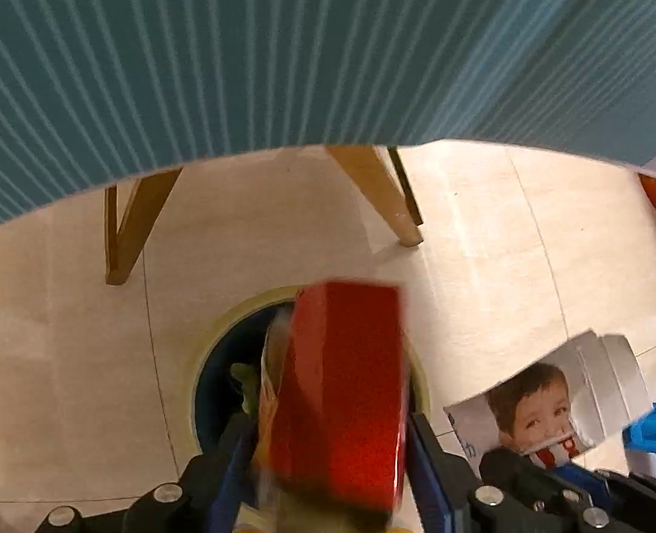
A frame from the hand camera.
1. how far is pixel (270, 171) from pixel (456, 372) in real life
486 millimeters.
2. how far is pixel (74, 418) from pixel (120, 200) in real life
393 millimeters.
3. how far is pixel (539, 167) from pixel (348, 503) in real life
931 millimeters.
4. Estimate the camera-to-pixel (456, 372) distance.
594 millimeters.
